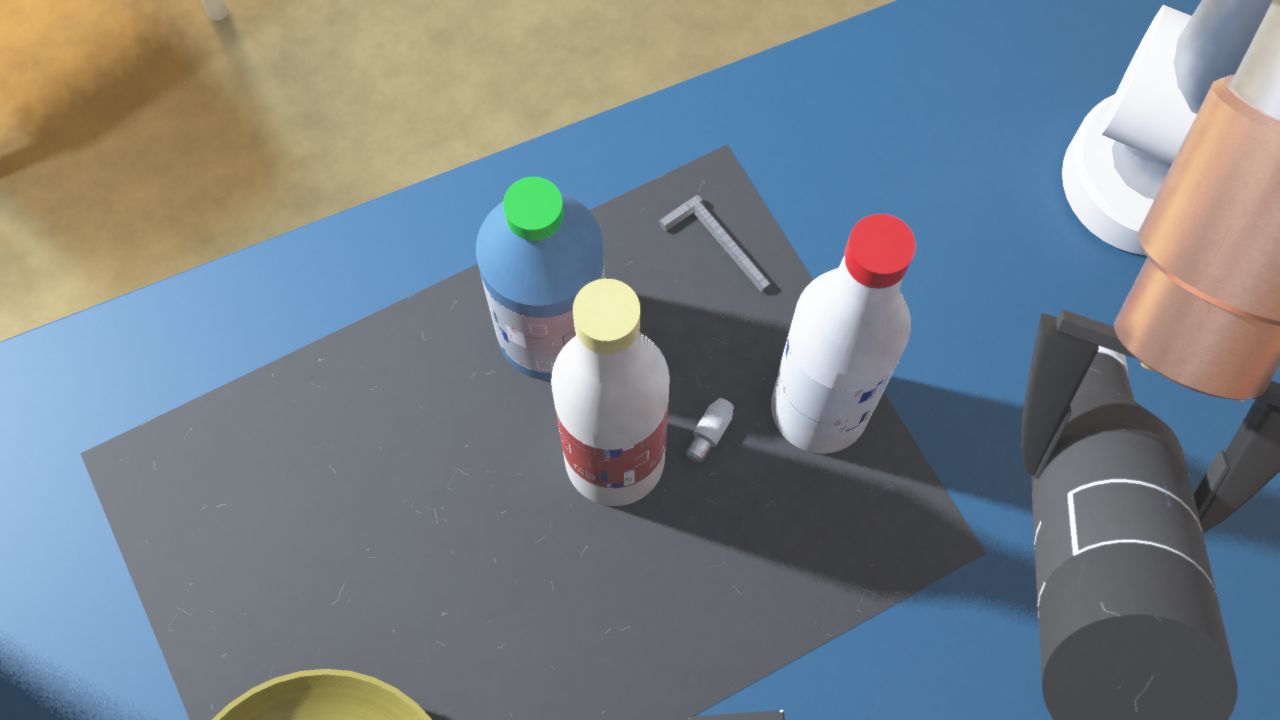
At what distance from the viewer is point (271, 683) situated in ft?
2.476

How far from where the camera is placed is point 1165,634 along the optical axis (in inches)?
17.28

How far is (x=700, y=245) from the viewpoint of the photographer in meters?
0.886

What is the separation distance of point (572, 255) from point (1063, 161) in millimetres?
362

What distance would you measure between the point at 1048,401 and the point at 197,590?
512 millimetres

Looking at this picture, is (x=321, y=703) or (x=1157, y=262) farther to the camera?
(x=321, y=703)

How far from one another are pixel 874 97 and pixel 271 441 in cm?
44.8

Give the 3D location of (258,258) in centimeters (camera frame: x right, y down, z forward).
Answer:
(-24.2, -6.4, 88.3)

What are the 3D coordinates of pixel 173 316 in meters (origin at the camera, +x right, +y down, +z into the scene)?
(-0.291, -0.027, 0.869)

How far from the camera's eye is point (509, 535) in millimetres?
819

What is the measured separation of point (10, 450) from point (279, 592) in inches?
7.50

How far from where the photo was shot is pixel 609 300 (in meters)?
0.622

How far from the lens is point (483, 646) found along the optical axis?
0.797 meters

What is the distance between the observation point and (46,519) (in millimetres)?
823

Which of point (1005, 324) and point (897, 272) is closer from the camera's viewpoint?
point (897, 272)

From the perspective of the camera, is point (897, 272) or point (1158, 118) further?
point (1158, 118)

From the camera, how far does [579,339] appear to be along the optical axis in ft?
2.073
